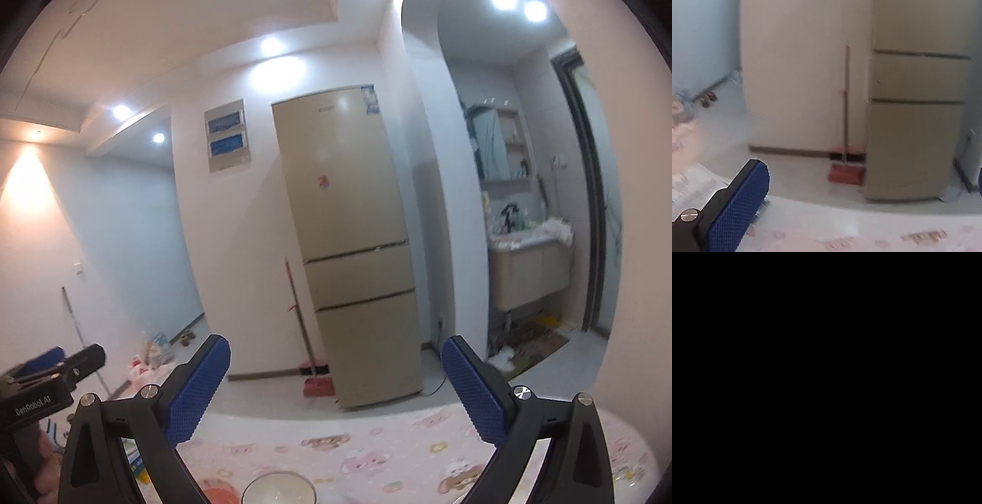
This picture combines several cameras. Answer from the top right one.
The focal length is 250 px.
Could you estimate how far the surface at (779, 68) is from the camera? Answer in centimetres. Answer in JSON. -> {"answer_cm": 169.8}
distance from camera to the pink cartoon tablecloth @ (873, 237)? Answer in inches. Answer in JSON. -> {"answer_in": 18.9}
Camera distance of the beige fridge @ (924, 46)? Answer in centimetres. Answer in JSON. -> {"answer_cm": 106.5}
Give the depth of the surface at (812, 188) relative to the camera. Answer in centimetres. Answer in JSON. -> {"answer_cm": 168.2}
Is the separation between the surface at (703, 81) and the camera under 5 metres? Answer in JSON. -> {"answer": true}
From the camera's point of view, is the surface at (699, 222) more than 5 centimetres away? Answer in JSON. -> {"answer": true}
